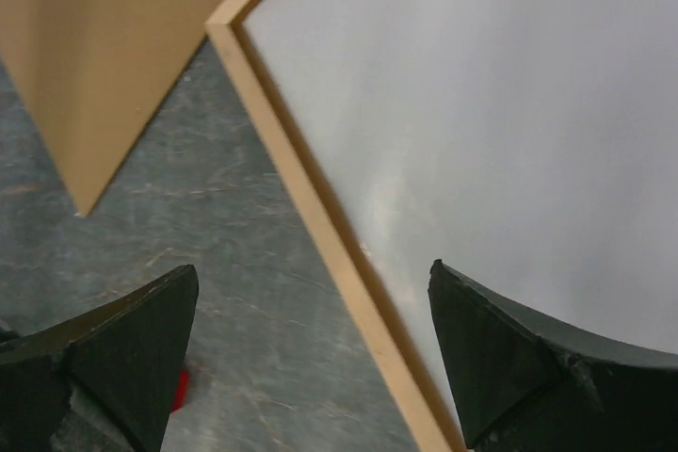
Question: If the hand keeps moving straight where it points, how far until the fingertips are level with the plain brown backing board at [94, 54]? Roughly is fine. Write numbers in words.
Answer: two hundred sixty-five millimetres

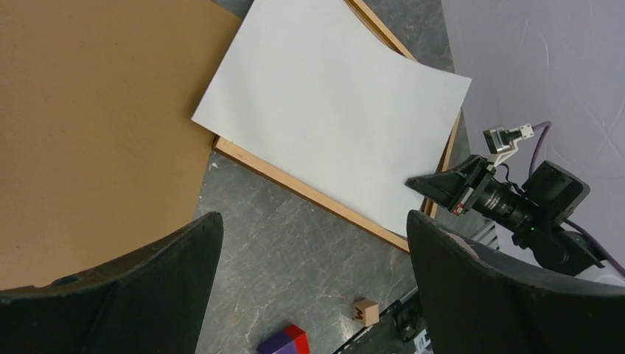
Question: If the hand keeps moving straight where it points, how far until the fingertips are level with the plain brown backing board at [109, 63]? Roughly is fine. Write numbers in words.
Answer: two hundred nineteen millimetres

